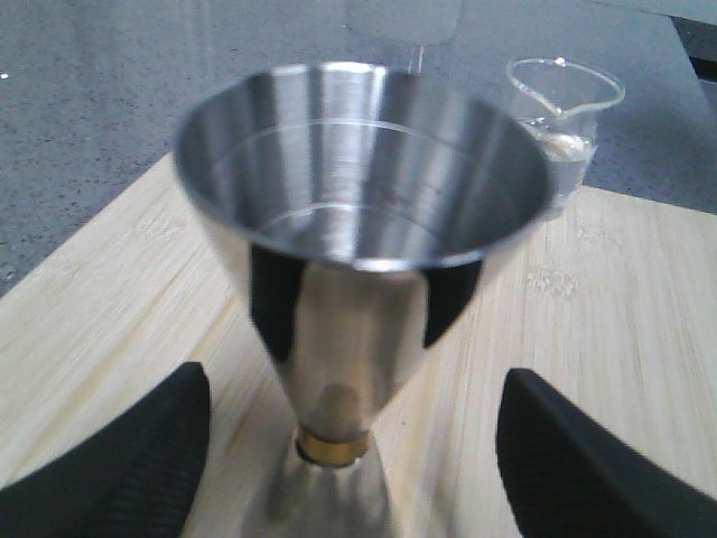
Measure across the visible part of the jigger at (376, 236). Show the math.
Real span ≈ 4.2 cm
Edges: (241, 296), (545, 162)
Span in the image = sqrt((545 - 241)^2 + (296 - 162)^2) = 332 px
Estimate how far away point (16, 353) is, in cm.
17.5
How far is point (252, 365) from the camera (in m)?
0.181
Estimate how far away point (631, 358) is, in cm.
20.1
